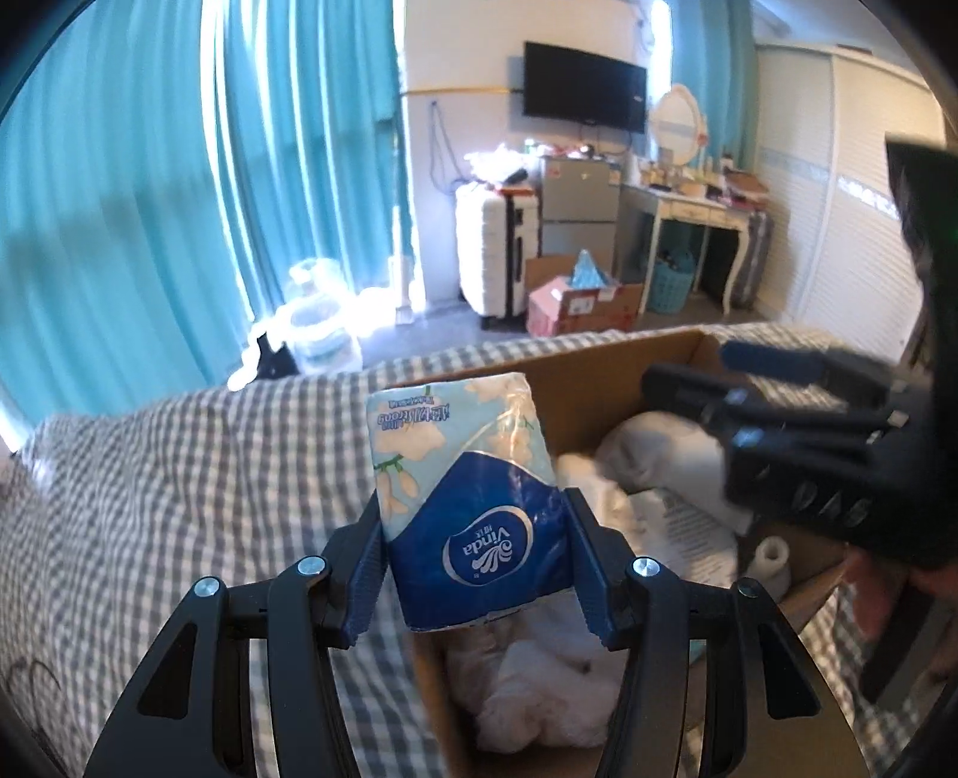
the navy-edged tissue pack width estimate - 0.05 m
which farther the navy-edged tissue pack vs the grey checked cover - the grey checked cover
measured distance the navy-edged tissue pack seen at [470, 501] to the grey checked cover seen at [217, 482] - 0.28 m
